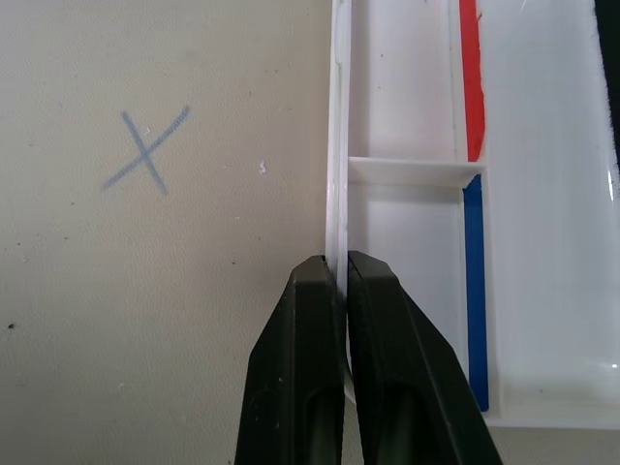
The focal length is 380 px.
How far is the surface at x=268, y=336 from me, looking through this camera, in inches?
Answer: 2.7 inches
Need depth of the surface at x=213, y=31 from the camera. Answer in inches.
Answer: 4.9 inches
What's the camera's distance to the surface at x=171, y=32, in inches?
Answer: 5.0 inches
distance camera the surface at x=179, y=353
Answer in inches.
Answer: 4.1 inches
